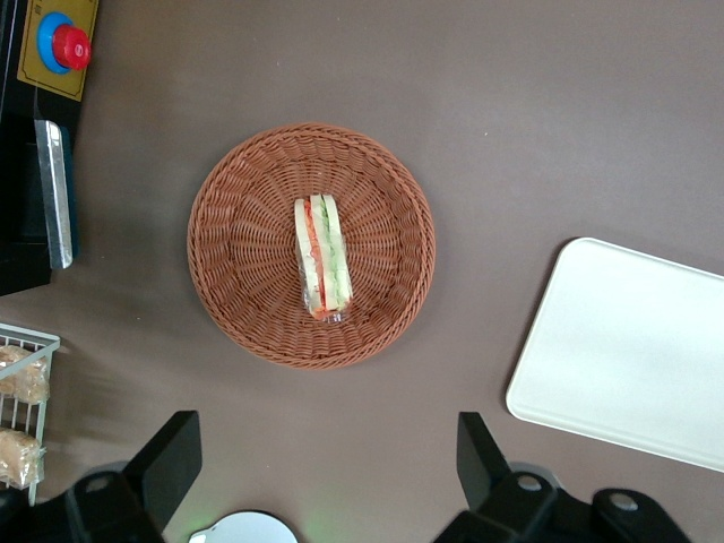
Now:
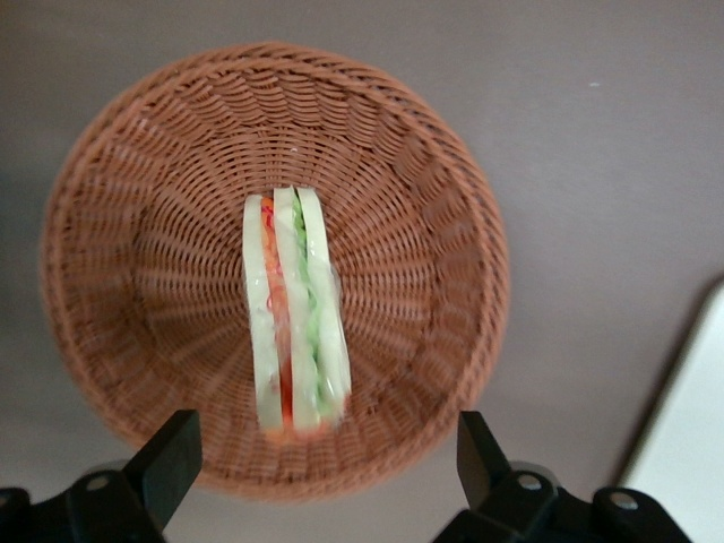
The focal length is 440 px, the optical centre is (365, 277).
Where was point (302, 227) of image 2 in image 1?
[326, 216]
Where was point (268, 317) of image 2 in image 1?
[311, 259]
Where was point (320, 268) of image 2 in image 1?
[336, 236]
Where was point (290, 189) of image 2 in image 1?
[319, 196]
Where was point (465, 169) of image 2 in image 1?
[410, 185]
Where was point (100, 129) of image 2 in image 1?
[222, 167]
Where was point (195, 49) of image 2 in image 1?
[264, 119]
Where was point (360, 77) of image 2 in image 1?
[355, 139]
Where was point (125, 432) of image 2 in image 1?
[230, 332]
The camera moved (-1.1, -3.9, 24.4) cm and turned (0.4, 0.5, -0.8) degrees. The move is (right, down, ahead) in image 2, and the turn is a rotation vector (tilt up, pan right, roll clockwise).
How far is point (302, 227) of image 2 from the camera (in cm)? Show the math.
Same point in image 1: (326, 216)
Lens distortion: small
Without the rotation = (326, 216) rotated by (-0.4, -0.5, 0.8) degrees = (323, 219)
Shift in x = 323 - 302 = 21 px
Pixels from centre = 323 - 365 = -42 px
Depth = (focal length · move right - pixels from centre · move ahead) / shift = (440 · (-1.1) - (-42) · 24.4) / 21 = (-484 - (-1024.8)) / 21 = 540.8 / 21 = 25.8 cm
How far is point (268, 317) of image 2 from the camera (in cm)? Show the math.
Same point in image 1: (311, 259)
Lens distortion: small
Without the rotation = (311, 259) rotated by (-0.4, -0.5, 0.8) degrees = (307, 261)
Shift in y = 261 - 317 = -56 px
Pixels from centre = 261 - 277 = -16 px
Depth = (focal length · move down - pixels from centre · move ahead) / shift = (440 · (-3.9) - (-16) · 24.4) / (-56) = (-1716 - (-390.4)) / (-56) = -1325.6 / (-56) = 23.7 cm
